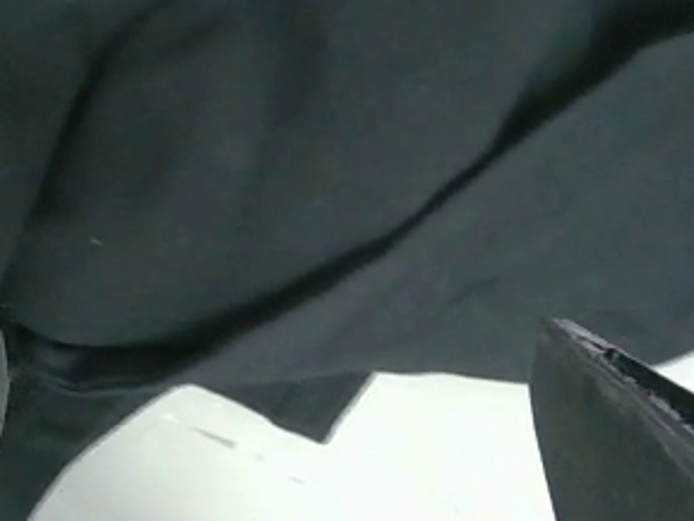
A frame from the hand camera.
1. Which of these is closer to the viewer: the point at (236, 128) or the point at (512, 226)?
the point at (236, 128)
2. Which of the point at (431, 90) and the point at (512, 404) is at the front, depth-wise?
the point at (431, 90)
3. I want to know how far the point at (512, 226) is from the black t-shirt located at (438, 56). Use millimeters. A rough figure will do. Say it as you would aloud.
fifty-two millimetres
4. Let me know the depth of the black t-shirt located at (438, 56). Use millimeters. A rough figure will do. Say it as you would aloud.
two hundred seven millimetres
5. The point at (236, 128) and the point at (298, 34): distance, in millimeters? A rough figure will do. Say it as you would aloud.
twenty-five millimetres
